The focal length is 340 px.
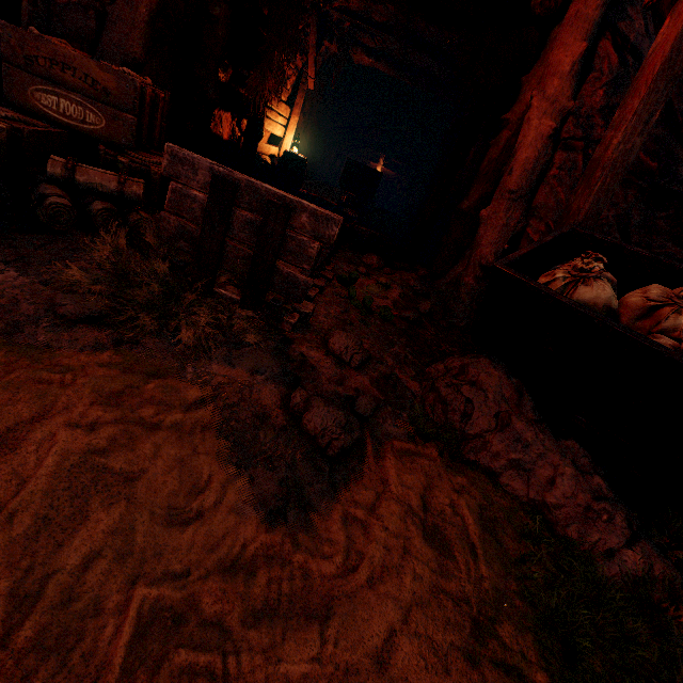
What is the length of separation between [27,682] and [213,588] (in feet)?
1.73

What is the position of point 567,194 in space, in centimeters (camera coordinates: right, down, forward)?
(265, -172, 400)

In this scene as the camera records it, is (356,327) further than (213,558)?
Yes

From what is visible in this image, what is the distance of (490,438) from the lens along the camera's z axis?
7.19 ft

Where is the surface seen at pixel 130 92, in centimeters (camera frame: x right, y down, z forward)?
(-185, -218, 299)

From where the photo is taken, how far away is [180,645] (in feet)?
3.78

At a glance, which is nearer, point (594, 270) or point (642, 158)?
point (594, 270)

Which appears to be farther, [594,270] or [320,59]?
[320,59]

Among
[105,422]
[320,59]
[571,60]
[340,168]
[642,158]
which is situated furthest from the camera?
[340,168]

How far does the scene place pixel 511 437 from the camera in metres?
2.17

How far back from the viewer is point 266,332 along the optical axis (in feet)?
8.23

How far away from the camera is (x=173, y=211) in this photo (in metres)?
2.26

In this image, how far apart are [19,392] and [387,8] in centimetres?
972

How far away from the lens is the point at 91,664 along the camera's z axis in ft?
3.46

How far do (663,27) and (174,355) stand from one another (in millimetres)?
4276

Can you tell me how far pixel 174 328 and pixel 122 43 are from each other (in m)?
3.74

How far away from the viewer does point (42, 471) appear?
4.25 ft

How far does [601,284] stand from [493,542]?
68.1 inches

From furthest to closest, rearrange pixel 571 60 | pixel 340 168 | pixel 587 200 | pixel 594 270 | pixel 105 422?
pixel 340 168, pixel 571 60, pixel 587 200, pixel 594 270, pixel 105 422

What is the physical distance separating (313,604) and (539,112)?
5.11m

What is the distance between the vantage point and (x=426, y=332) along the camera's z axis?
3568 millimetres

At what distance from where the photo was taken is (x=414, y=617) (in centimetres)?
145

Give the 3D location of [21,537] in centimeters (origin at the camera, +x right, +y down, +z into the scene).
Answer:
(-109, 67, 117)
